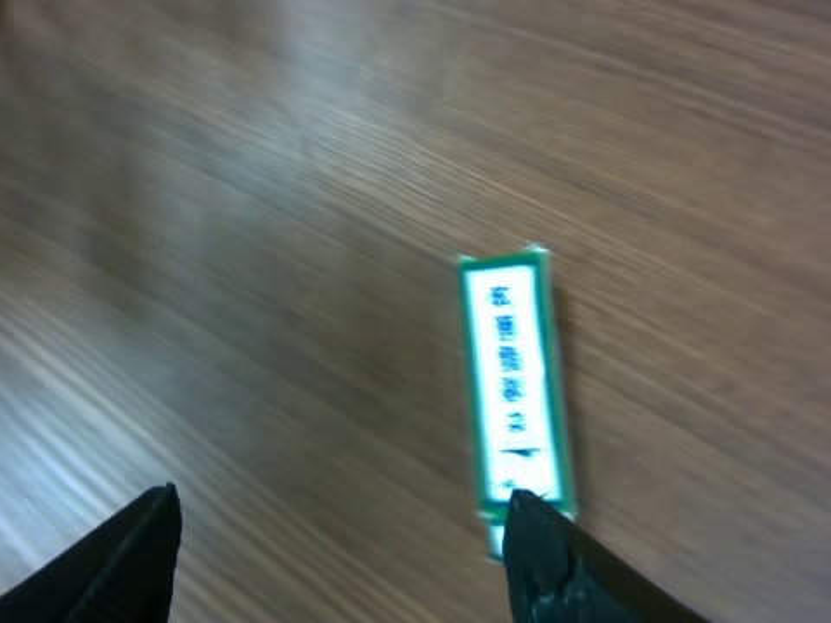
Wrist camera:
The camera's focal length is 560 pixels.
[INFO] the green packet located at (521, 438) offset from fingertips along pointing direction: 3.6 in.
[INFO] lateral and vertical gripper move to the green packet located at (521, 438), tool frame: Right by 2.5 in; down by 2.1 in.
